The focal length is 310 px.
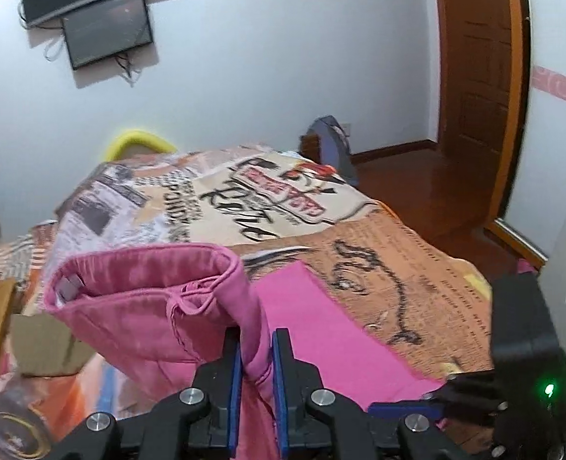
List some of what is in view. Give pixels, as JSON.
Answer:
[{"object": "small grey tag", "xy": [70, 287]}, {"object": "pink pants", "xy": [157, 309]}]

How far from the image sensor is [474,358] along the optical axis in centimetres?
27.1

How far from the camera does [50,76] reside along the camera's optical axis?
1001 millimetres

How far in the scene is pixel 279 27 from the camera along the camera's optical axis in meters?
1.383

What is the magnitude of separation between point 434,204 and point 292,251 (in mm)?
1434

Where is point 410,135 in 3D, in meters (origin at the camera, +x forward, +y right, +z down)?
(2.165, 0.997, -0.750)

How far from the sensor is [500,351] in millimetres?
80

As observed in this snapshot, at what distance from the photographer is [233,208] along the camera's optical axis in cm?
61.9

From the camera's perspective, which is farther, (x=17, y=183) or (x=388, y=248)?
(x=17, y=183)

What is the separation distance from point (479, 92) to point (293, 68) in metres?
1.281

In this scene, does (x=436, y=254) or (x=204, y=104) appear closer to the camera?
(x=436, y=254)

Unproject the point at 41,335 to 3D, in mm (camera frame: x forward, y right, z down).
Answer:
(372, -405, 168)

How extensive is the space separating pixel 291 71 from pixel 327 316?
156.4 cm

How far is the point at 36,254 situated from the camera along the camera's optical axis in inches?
29.30

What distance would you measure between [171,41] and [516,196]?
1.769 m

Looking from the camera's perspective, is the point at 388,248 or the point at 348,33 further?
the point at 348,33

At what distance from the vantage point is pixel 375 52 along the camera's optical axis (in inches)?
66.30

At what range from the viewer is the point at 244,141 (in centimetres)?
164.3
